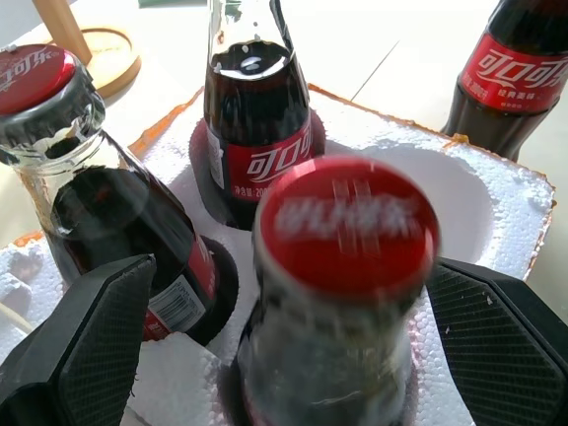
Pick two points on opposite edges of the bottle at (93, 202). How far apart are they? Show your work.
True span ≈ 3.7 cm
Opposite edges: (46, 239), (141, 166)
Apparent span = √((141 − 46)² + (239 − 166)²) = 120 px
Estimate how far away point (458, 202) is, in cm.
15.9
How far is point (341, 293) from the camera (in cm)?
6.6
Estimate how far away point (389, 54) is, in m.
0.375
